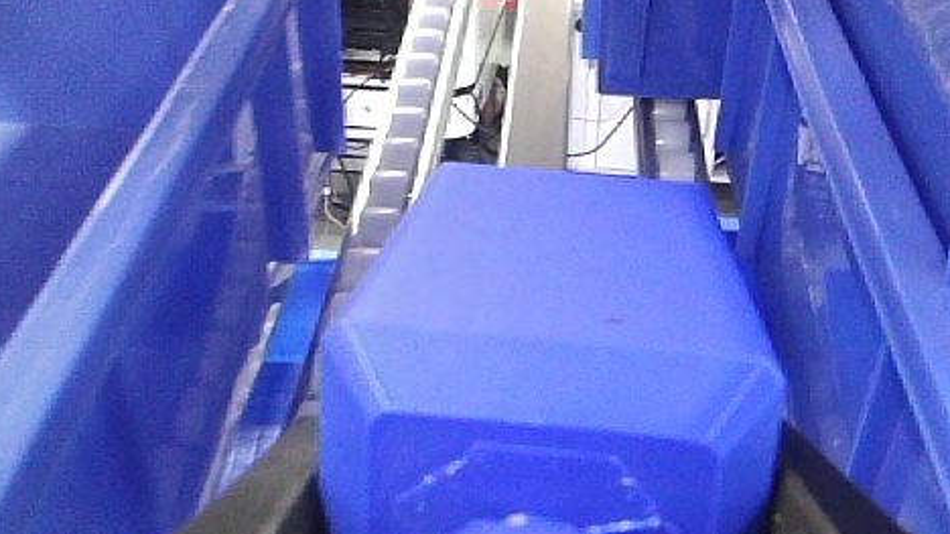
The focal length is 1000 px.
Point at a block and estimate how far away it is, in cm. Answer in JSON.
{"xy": [547, 336], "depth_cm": 9.8}
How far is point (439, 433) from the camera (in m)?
0.090
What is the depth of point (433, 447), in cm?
9.0
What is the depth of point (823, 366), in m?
0.401
